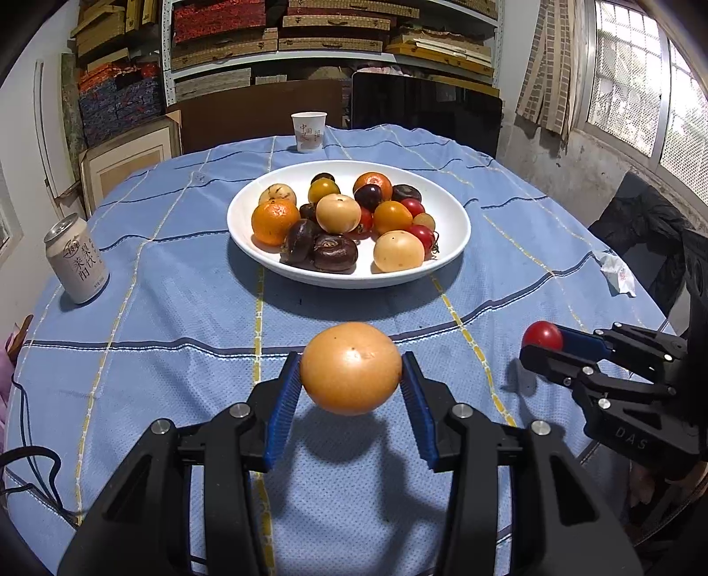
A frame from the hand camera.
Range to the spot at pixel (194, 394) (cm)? 15.0
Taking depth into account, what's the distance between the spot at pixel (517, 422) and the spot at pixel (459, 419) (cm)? 11.7
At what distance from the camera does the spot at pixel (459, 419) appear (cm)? 7.2
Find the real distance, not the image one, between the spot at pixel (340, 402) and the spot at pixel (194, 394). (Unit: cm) 11.4
